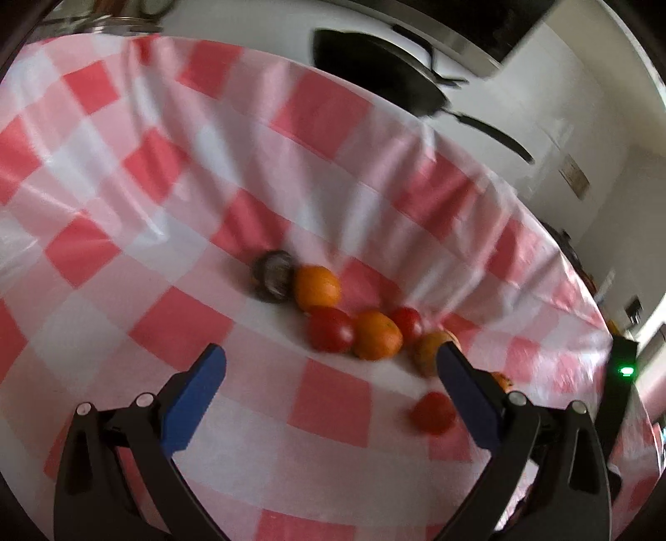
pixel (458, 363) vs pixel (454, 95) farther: pixel (454, 95)
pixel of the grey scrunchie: Can't see any grey scrunchie.
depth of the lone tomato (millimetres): 161
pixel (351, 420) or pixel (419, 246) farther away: pixel (419, 246)
